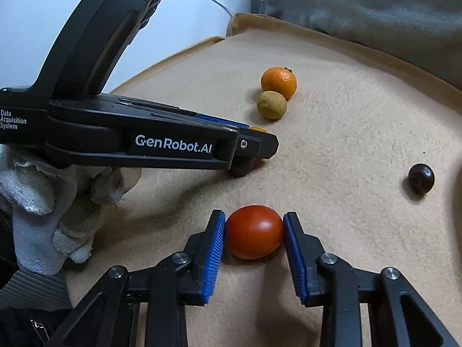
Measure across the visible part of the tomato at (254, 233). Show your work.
Physical span ≈ 3.1 cm
Edges: (254, 204), (254, 259)
Apparent span = 259 - 204 = 55 px
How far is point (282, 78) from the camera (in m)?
0.202
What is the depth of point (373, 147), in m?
0.161
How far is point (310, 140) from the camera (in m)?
0.177
